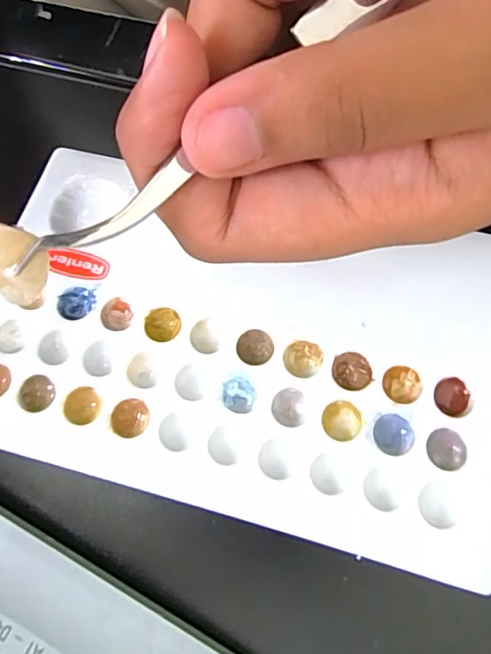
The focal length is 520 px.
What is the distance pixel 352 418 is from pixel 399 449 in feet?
0.05

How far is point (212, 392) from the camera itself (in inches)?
5.70

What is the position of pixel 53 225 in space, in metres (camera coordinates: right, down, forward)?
(-0.060, -0.032, 0.164)

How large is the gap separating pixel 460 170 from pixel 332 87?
26 mm

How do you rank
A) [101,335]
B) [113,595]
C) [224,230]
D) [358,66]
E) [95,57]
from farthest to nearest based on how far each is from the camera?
[95,57]
[101,335]
[113,595]
[224,230]
[358,66]

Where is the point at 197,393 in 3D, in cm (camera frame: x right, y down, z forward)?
(-1.3, 1.7, 14.5)

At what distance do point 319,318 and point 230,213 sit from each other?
64 millimetres

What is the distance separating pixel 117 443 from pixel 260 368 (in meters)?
0.04

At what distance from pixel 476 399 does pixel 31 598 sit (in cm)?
11.8

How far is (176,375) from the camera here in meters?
0.15

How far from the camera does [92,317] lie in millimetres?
154

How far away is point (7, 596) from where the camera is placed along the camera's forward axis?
0.13m

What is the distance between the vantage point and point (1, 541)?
0.14 metres

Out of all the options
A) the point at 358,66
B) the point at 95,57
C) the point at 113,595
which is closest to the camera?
the point at 358,66

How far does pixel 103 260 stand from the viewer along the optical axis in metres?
0.16

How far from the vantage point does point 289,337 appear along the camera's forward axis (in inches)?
5.79

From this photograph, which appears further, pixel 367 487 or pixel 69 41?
pixel 69 41

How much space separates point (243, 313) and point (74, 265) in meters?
0.05

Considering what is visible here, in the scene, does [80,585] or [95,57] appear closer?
[80,585]

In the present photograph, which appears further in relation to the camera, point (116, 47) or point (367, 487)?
point (116, 47)

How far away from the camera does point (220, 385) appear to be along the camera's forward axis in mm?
145

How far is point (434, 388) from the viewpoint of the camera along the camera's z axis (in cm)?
13.9

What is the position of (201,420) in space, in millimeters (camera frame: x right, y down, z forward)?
(-11, 24, 143)
